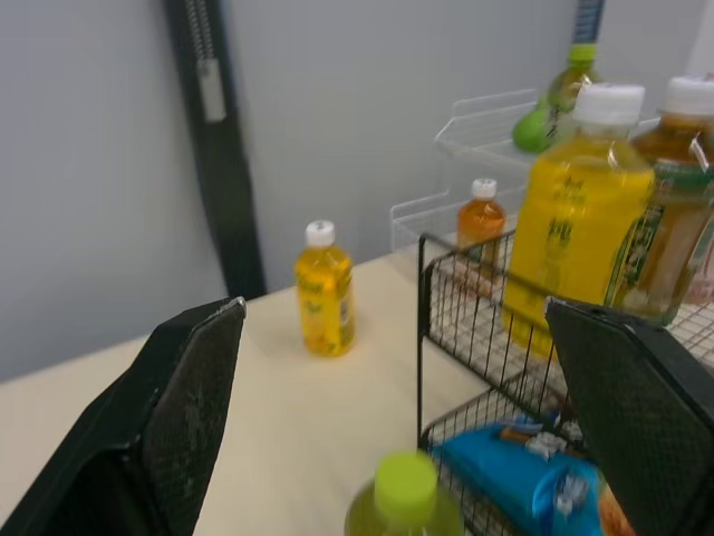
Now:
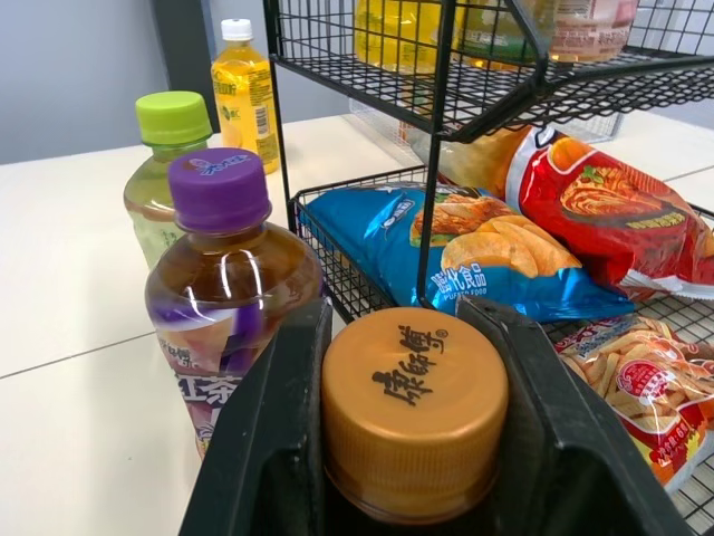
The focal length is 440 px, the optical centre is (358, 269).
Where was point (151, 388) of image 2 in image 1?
out of view
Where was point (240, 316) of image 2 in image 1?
out of view
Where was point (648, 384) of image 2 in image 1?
out of view
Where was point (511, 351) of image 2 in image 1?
on the gripper
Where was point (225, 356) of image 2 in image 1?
out of view
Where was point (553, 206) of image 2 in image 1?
hidden
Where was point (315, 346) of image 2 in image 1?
on the gripper
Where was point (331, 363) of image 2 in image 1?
out of view
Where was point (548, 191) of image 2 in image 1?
hidden
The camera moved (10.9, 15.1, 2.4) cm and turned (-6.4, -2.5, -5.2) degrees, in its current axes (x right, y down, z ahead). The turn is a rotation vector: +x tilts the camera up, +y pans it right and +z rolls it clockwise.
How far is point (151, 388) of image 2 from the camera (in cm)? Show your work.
Same point in image 1: out of view, so can't triangulate
Estimated depth ~ 26.1 cm
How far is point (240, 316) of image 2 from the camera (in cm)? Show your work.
Same point in image 1: out of view, so can't triangulate
Estimated depth ~ 14.3 cm
